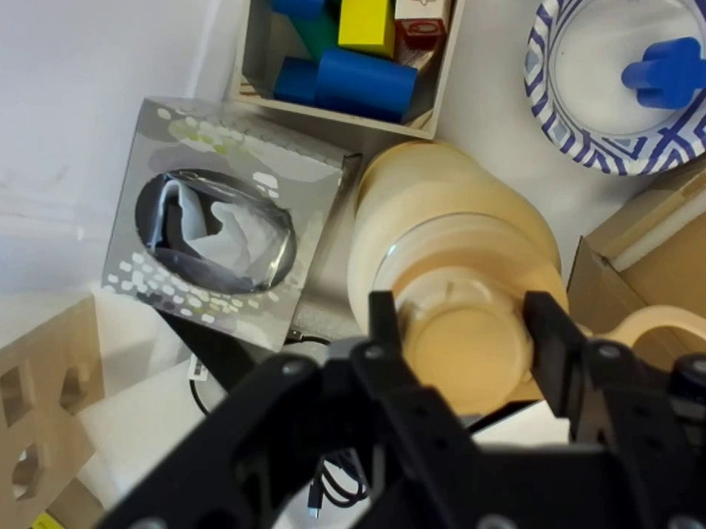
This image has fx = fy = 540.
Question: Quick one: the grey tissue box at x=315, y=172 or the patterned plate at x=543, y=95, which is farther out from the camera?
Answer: The patterned plate is deeper.

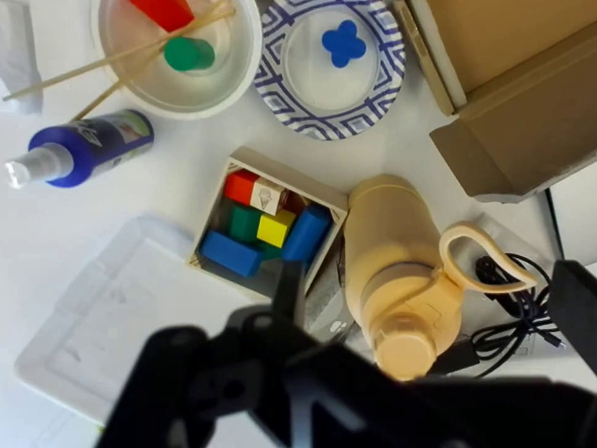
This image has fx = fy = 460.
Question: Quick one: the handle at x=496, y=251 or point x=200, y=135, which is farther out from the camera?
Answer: Point x=200, y=135 is deeper.

